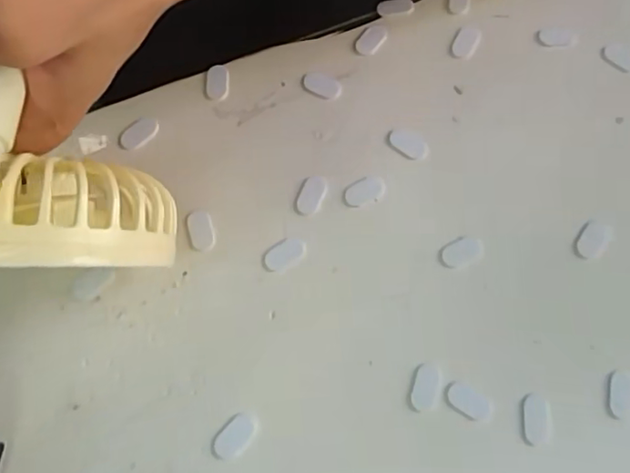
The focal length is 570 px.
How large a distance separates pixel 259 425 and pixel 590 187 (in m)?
0.17

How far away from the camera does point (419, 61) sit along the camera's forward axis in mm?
265

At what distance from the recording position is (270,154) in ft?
0.84

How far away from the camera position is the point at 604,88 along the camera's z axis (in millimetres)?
261

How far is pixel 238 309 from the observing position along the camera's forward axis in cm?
24.5

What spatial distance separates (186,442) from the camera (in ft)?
0.77

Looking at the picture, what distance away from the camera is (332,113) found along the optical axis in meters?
0.26

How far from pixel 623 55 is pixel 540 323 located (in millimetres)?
135

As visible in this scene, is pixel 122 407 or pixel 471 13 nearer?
pixel 122 407

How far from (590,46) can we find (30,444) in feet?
0.98

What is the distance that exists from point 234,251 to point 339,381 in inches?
2.72

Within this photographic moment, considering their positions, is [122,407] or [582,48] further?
[582,48]

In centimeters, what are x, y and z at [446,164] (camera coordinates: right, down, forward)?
(6.0, -3.3, 25.6)

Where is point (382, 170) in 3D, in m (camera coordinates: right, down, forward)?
(0.031, -0.030, 0.254)

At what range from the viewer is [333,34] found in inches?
10.64

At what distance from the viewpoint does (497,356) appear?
0.776 ft

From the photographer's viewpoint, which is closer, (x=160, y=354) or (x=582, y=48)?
(x=160, y=354)

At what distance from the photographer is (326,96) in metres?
0.26

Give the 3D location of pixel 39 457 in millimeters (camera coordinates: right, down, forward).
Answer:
(-104, 83, 233)

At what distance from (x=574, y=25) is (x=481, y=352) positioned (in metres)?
0.17

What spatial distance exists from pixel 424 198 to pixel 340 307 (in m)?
0.06
